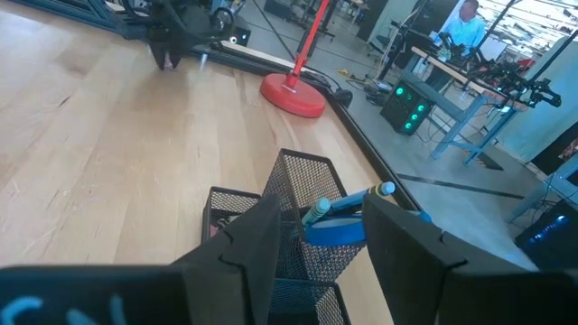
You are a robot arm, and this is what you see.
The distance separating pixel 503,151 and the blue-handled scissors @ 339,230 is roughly 17 ft.
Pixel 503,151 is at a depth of 14 ft.
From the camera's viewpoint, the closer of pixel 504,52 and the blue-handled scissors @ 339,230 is the blue-handled scissors @ 339,230.
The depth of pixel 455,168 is 11 ft.
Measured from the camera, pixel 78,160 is 1 ft away.
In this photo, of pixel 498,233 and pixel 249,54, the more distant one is pixel 498,233.
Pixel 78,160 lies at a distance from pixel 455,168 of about 12 ft.
